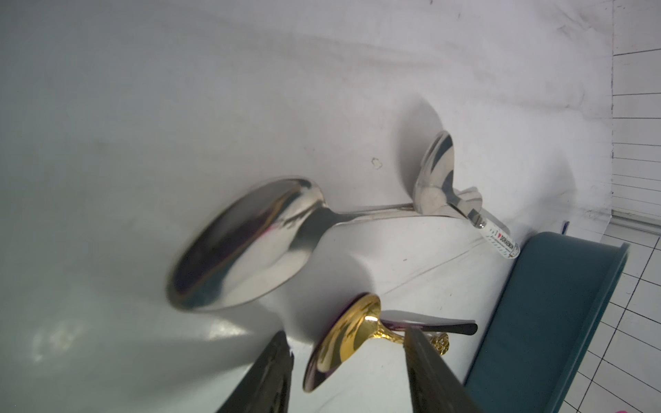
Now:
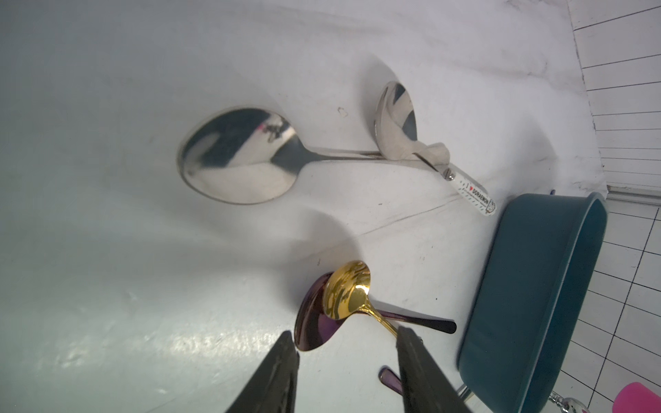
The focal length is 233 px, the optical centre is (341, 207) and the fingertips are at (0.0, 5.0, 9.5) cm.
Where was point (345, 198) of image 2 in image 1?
[369, 258]
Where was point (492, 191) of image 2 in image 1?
[515, 229]
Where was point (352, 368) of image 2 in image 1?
out of view
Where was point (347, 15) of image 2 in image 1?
[394, 47]
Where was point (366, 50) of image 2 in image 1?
[411, 89]
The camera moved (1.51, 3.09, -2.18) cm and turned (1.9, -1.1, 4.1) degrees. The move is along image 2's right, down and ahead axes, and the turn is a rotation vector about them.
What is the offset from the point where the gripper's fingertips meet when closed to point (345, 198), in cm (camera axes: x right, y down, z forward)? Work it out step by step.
Match in image 1: (369, 258)
Lens distortion: small
Corrected for the turn = (369, 258) rotated by (-1.9, 1.1, -4.1) degrees = (378, 264)
Disparity in y = 264 - 198 = 66 px
Pixels from centre = 264 - 207 = 57 px
Depth = (focal length · move down - pixels from centre · move ahead) / disparity = (233 · 3.09 - 57 · (-2.18)) / 66 = (719.97 - (-124.26)) / 66 = 844.23 / 66 = 12.8 cm
Right of the camera = (x - centre x) · depth / focal length = (345 - 341) · 12.8 / 233 = 0.2 cm
Down from the camera = (y - centre y) · depth / focal length = (198 - 207) · 12.8 / 233 = -0.5 cm
Offset = (right, down, depth) - fingertips = (0.2, -0.5, 12.8) - (0.0, 5.0, 9.5) = (0.2, -5.5, 3.3) cm
Is that point where the fingertips would close? no
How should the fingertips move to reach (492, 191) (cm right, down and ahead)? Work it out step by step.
Match in image 1: (515, 229)
Lens distortion: small
Corrected for the turn = (515, 229) rotated by (-1.9, 1.1, -4.1) degrees = (524, 224)
Disparity in y = 224 - 191 = 33 px
Pixels from centre = 224 - 207 = 17 px
Depth = (focal length · move down - pixels from centre · move ahead) / disparity = (233 · 3.09 - 17 · (-2.18)) / 33 = (719.97 - (-37.06)) / 33 = 757.03 / 33 = 22.9 cm
Right of the camera = (x - centre x) · depth / focal length = (492 - 341) · 22.9 / 233 = 14.8 cm
Down from the camera = (y - centre y) · depth / focal length = (191 - 207) · 22.9 / 233 = -1.6 cm
Offset = (right, down, depth) - fingertips = (14.8, -1.6, 22.9) - (0.0, 5.0, 9.5) = (14.8, -6.6, 13.4) cm
Is that point where the fingertips would close? no
